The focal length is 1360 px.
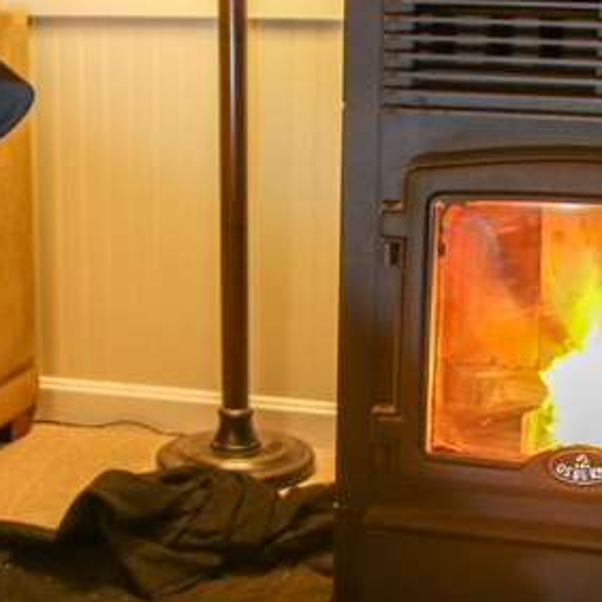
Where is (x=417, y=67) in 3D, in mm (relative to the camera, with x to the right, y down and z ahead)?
(134, -272, 1631)

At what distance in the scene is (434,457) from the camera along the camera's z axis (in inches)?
67.1

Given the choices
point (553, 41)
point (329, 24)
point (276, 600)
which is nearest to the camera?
point (553, 41)

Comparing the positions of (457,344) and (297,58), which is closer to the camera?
(457,344)

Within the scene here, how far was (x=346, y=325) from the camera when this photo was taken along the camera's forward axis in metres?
1.69

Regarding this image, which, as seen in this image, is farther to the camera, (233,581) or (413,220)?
(233,581)

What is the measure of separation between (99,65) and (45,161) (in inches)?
9.6

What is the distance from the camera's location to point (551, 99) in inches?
62.8

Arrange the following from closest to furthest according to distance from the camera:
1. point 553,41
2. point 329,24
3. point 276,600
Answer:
point 553,41
point 276,600
point 329,24

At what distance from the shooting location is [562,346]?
1718 mm

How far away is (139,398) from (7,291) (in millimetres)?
407

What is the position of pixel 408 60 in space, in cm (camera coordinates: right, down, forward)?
(12, -28, 161)

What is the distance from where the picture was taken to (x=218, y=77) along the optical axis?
2.67 m

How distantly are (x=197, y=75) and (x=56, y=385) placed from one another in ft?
2.57

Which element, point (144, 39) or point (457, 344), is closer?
point (457, 344)

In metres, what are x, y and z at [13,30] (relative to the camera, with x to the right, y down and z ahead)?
(-0.57, -0.54, 2.72)

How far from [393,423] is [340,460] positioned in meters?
0.09

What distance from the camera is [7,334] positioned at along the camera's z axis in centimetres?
280

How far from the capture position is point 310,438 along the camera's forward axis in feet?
9.57

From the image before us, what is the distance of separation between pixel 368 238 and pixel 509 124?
8.2 inches

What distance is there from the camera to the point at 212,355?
9.65 ft

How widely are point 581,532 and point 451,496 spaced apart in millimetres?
162

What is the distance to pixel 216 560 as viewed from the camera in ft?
7.48
